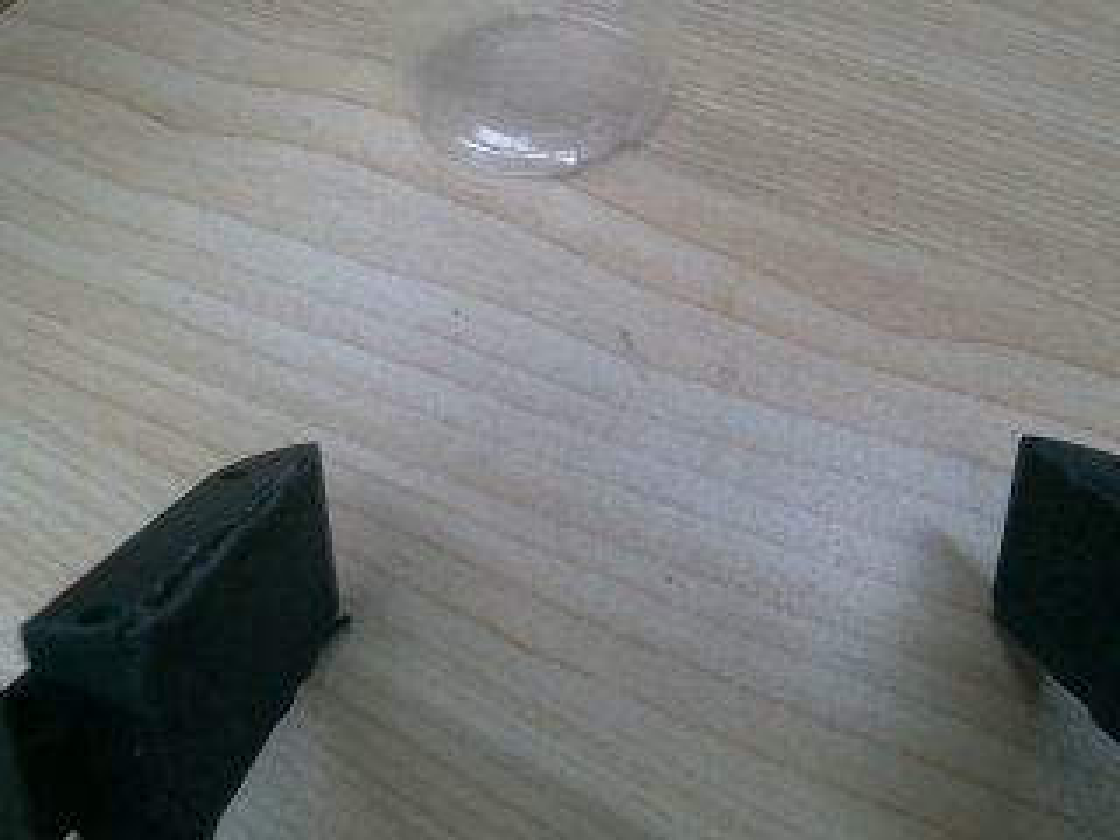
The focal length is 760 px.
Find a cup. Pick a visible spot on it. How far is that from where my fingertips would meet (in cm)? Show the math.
Where the fingertips would meet: at (661, 464), depth ≈ 11.2 cm
Cup: at (537, 75), depth ≈ 14.6 cm
Ahead = object depth − fingertip depth = 14.6 − 11.2 = 3.4 cm
Right of the fingertips ≈ -2.1 cm
Down from the fingertips ≈ -7.3 cm
Straight-line distance = √(ahead² + right² + down²) = √(3.4² + (-2.1)² + (-7.3)²) = 8.3 cm
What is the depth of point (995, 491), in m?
0.11
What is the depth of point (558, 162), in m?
0.14
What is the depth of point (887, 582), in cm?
10.2
